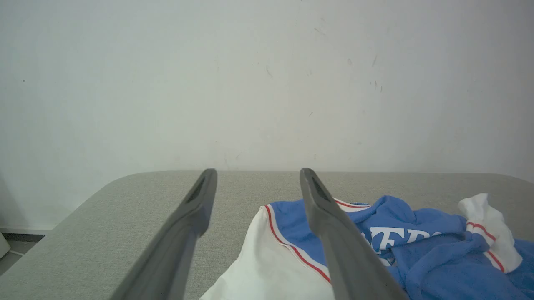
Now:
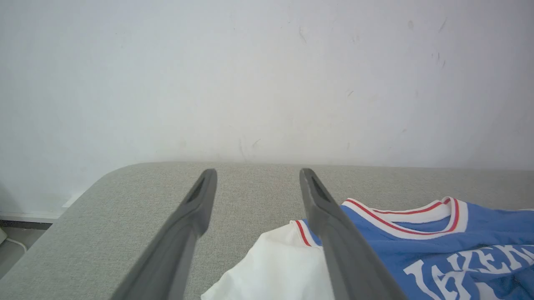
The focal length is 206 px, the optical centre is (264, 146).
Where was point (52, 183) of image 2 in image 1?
[59, 195]
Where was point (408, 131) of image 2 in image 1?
[362, 142]
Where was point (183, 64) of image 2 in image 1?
[178, 92]
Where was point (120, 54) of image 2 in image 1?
[129, 85]
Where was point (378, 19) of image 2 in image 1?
[325, 56]
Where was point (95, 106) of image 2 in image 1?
[105, 126]
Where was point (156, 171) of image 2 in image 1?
[154, 176]
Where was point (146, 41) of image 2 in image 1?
[150, 75]
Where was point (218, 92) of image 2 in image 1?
[206, 113]
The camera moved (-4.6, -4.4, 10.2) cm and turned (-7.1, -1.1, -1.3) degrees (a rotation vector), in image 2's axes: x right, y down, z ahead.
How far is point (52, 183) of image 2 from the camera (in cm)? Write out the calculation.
In image 1: (59, 195)
Lens distortion: too large to triangulate
Estimated depth ≈ 59.2 cm
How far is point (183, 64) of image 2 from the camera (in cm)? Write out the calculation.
In image 1: (178, 92)
Lens distortion: small
With the camera's turn undone = (178, 92) rotated by (7.1, 1.1, 1.3) degrees = (181, 62)
Parallax in x = 181 − 183 = -2 px, too small to triangulate
Estimated depth ≈ 41.5 cm
